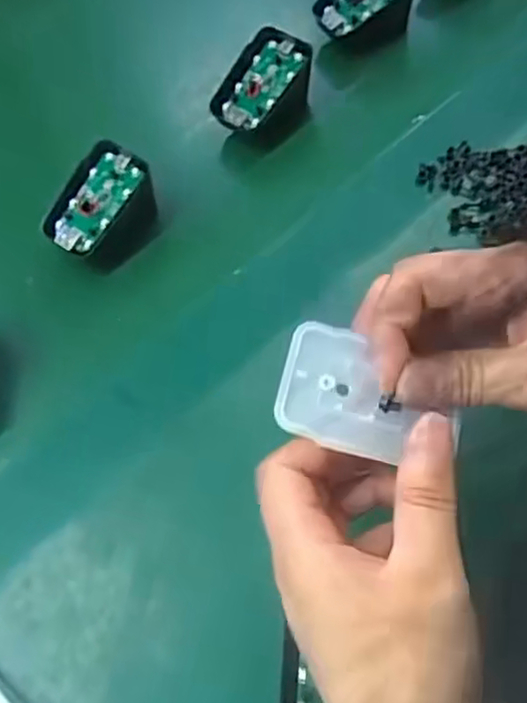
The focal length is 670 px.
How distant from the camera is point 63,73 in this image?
0.709 m

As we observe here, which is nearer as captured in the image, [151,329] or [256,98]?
[151,329]

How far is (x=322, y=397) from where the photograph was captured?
9.53 inches

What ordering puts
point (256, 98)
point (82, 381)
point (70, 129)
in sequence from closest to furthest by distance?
point (82, 381) → point (256, 98) → point (70, 129)

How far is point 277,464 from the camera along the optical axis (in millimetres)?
233

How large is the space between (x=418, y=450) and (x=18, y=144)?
0.672m

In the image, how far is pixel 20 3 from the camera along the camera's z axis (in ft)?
2.102

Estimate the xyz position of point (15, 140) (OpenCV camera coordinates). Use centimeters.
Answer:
(-26.4, -22.0, 75.1)

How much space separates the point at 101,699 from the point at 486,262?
9.80 inches

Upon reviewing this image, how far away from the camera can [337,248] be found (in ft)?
1.357

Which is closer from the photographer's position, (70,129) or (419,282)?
(419,282)

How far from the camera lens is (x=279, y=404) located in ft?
0.785

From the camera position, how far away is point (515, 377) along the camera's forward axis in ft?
0.768

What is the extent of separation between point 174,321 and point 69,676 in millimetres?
198

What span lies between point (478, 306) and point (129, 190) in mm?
242

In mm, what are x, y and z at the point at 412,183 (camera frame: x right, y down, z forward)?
(95, -103, 429)

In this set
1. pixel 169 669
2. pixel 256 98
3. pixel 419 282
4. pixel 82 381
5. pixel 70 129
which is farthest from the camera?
pixel 70 129

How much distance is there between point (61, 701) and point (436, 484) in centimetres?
20.2

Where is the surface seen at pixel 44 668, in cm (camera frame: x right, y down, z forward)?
(-10.0, 14.7, 29.9)

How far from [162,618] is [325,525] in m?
0.147

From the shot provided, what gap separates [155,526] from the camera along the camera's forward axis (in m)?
0.342

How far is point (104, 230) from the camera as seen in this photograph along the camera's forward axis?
0.406m

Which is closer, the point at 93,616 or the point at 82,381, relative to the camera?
the point at 93,616
